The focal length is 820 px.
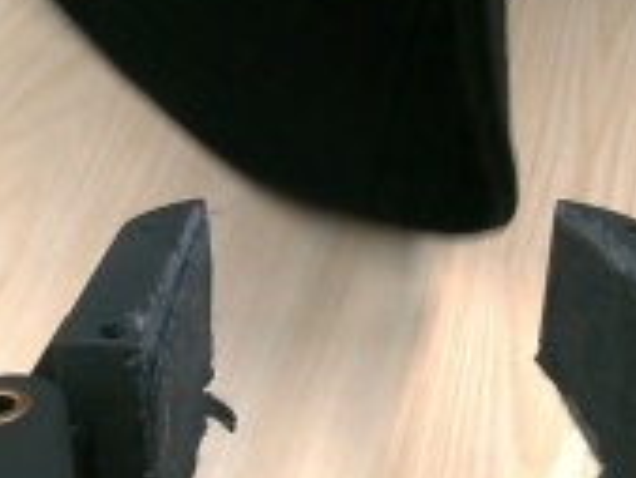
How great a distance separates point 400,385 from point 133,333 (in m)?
0.138

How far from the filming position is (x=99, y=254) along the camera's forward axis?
0.770ft

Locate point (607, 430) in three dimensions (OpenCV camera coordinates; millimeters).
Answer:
(32, 21, 90)

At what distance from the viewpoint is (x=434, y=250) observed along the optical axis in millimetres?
229

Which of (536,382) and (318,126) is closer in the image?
(536,382)

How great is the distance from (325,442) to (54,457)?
0.140 metres

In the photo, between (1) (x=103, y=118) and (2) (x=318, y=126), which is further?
(1) (x=103, y=118)

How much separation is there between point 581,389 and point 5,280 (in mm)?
181

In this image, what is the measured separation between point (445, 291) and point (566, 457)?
0.171ft

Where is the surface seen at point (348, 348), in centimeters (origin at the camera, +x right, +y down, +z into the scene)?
(0.8, 2.8, 21.2)

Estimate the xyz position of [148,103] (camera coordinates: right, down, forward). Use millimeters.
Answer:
(-57, -46, 273)

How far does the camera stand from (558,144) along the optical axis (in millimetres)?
251

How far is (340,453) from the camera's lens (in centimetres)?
19.5

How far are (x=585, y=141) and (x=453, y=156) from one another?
5.0cm

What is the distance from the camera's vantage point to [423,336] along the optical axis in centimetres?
21.2

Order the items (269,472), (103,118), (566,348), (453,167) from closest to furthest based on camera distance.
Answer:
(566,348) < (269,472) < (453,167) < (103,118)

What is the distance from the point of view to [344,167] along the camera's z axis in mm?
239

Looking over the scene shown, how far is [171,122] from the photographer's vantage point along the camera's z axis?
0.873 feet

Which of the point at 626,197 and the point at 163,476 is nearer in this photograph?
the point at 163,476

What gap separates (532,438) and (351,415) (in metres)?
0.043

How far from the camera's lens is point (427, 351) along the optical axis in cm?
21.0

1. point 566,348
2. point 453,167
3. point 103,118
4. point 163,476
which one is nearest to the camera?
point 163,476

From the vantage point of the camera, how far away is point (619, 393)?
0.285 ft
